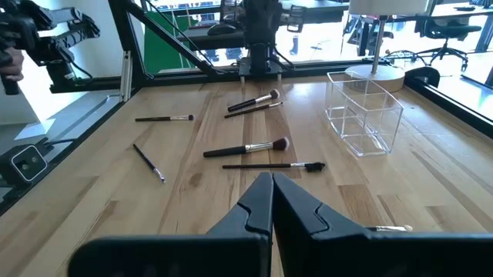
(1) How far left or right of the fingertips is the thin dark-handled makeup brush near (313, 166)?
Solution: 0.081 meters right
(2) What is the distance between the camera and the thin dark-handled makeup brush near (313, 166)?
Solution: 0.365 meters
